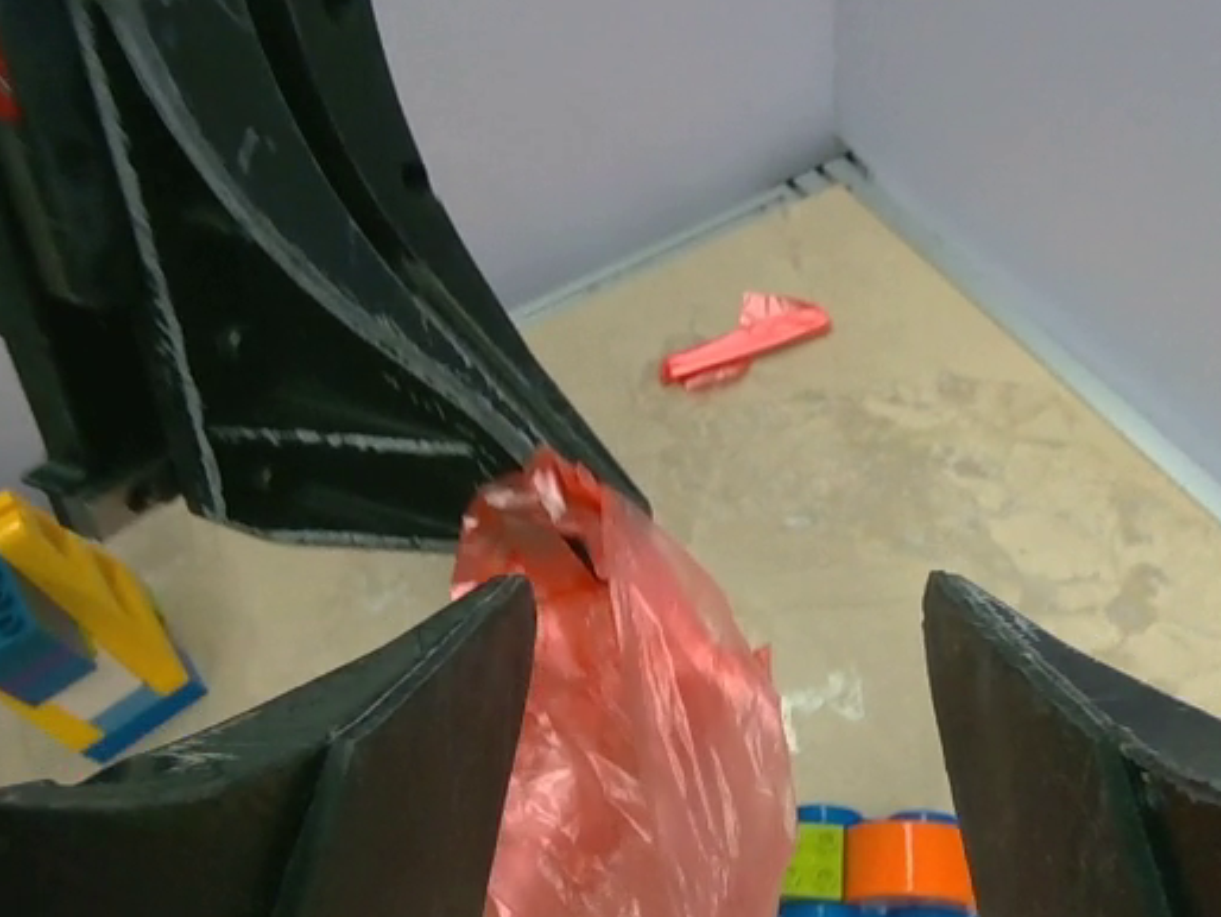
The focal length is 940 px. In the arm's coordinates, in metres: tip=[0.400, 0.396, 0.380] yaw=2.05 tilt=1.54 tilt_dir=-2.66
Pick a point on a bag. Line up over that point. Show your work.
Bag: pixel (649, 811)
Going straight down, the gripper lands at: (746, 749)
Offset right in the picture: about -0.019 m
Offset up in the picture: about -0.018 m
Picture right, in the arm's axes = (cos(yaw), sin(yaw)) = (cos(2.05), sin(2.05)) = (-0.461, 0.887)
Picture up, in the arm's axes = (-sin(yaw), cos(yaw)) = (-0.887, -0.461)
Move = offset right * picture right + offset up * picture up = -0.019 * (-0.461, 0.887) + (-0.018) * (-0.887, -0.461) = (0.025, -0.009) m
Goal = tip + move = (0.400, 0.396) + (0.025, -0.009) = (0.425, 0.387) m
Length of the move = sqrt(0.025^2 + (-0.009)^2) = 0.027 m
Lined up before the move (within 0.02 m)? 0.027 >= 0.02, so no
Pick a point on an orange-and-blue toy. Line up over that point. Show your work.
Orange-and-blue toy: pixel (887, 877)
Going straight down, the gripper lands at: (746, 749)
Offset right in the picture: about 0.049 m
Offset up in the picture: about 0.035 m (as if seen from straight overhead; perspective puts the point's pixel below the landing spot)
Picture right, in the arm's axes = (cos(yaw), sin(yaw)) = (cos(2.05), sin(2.05)) = (-0.461, 0.887)
Picture up, in the arm's axes = (-sin(yaw), cos(yaw)) = (-0.887, -0.461)
Move = offset right * picture right + offset up * picture up = 0.049 * (-0.461, 0.887) + 0.035 * (-0.887, -0.461) = (-0.054, 0.027) m
Goal = tip + move = (0.400, 0.396) + (-0.054, 0.027) = (0.346, 0.423) m
Length of the move = sqrt((-0.054)^2 + 0.027^2) = 0.060 m
Lined up before the move (within 0.02 m)? 0.060 >= 0.02, so no
